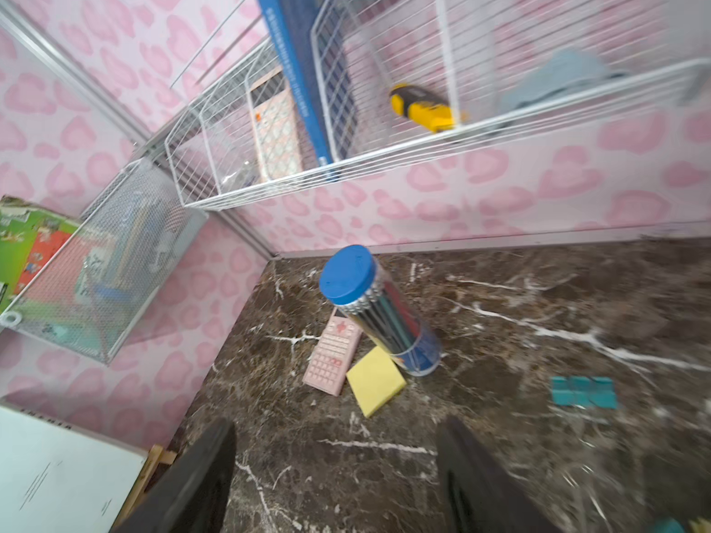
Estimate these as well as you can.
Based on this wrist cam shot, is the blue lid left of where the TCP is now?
No
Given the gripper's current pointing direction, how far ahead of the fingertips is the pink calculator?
Roughly 341 mm
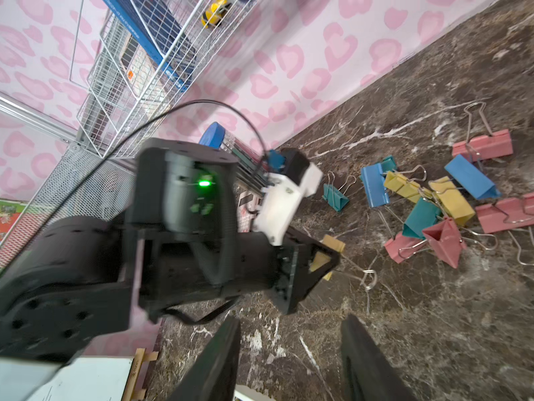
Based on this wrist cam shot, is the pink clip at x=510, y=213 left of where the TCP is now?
No
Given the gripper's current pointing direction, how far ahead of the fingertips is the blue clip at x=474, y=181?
Roughly 158 mm
